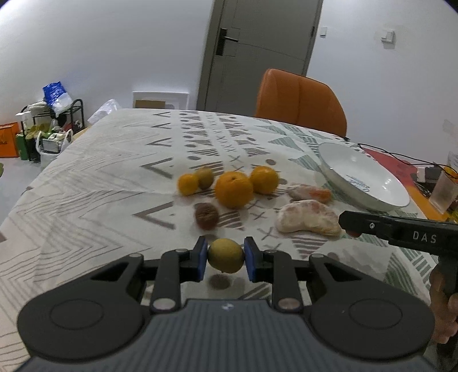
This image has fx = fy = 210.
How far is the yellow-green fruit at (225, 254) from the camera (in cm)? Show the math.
Real size: about 2.1 cm
Endpoints: (219, 270), (232, 240)
Apparent size = sqrt((232 - 219)^2 + (270 - 240)^2) = 33 px
Depth = focal length * real size / apparent size = 210 * 2.1 / 33 = 13.4 cm
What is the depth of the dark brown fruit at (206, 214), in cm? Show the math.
Real size: about 2.6 cm
Endpoints: (206, 203), (206, 229)
Apparent size = 229 - 203 = 26 px
Depth = focal length * real size / apparent size = 210 * 2.6 / 26 = 21.0 cm
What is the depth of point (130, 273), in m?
0.07
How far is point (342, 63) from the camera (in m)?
1.14
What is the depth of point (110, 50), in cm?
120.0
